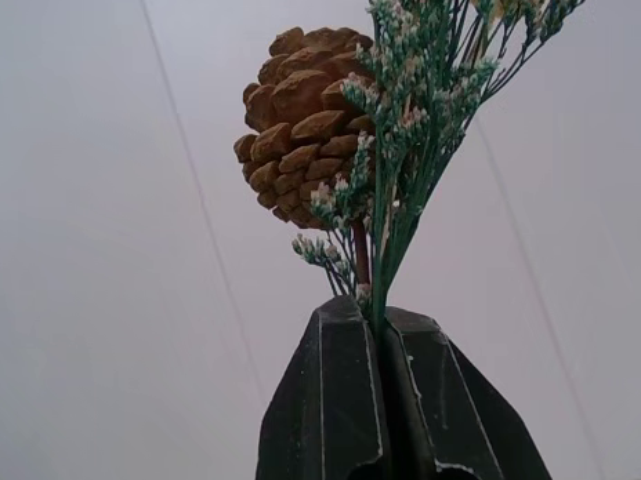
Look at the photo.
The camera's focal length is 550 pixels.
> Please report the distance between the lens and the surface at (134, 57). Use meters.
roughly 0.793 m
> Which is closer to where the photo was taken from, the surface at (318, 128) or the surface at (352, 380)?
the surface at (352, 380)
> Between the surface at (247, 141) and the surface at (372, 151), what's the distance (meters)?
roughly 0.030 m
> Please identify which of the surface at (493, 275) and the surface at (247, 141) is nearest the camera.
the surface at (247, 141)
